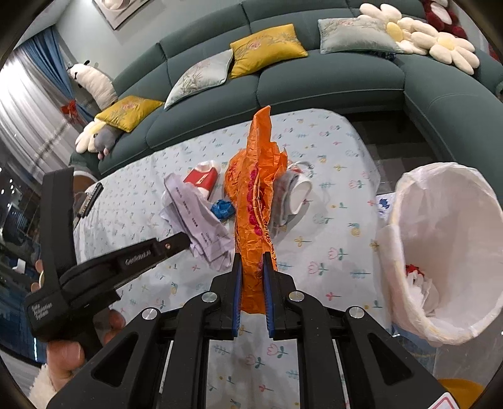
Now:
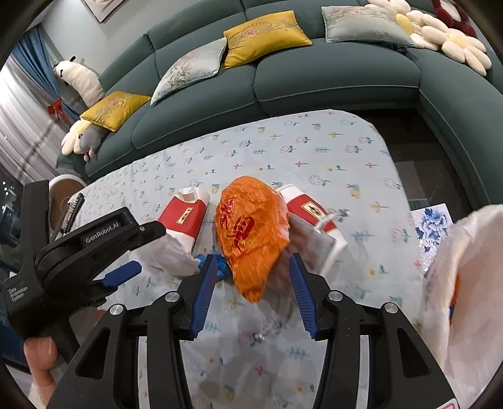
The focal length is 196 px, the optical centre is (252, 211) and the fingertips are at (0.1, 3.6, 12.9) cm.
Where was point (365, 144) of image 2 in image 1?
[334, 130]
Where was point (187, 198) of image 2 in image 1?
[204, 168]
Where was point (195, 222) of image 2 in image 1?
[209, 183]
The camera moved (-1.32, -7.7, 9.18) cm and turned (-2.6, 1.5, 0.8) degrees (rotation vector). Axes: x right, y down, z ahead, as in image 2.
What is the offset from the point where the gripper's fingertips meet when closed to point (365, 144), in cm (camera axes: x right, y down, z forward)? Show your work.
Match in image 1: (334, 130)
Lens distortion: too large to triangulate
Depth by eye ~ 23.3 cm
Right of the camera ~ 16.0 cm
Down from the camera ~ -9.5 cm
Offset = (right, down, depth) - fingertips = (16.0, -9.5, 23.3) - (0.1, 3.6, 12.9) = (15.9, -13.1, 10.4) cm
If I closed now, would that point be between the fingertips? no
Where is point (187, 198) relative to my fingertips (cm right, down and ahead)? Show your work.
Match in image 1: (204, 168)
Lens distortion: small
Without the rotation = (204, 168) rotated by (2.6, -1.5, -0.8) degrees = (197, 159)
Parallax in y = 159 - 198 = -39 px
Pixels from centre = 159 - 211 = -52 px
Depth = (focal length * move down - pixels from centre * move ahead) / parallax = (196 * (-7.7) - (-52) * 9.18) / (-39) = (-1509.2 - (-477.36)) / (-39) = -1031.84 / (-39) = 26.5 cm
Right of the camera ~ -9.2 cm
Down from the camera ~ -1.9 cm
Offset = (right, down, depth) - fingertips = (-9.2, -1.9, 26.5) - (0.1, 3.6, 12.9) = (-9.3, -5.5, 13.6) cm
If I closed now, would that point be between the fingertips? no
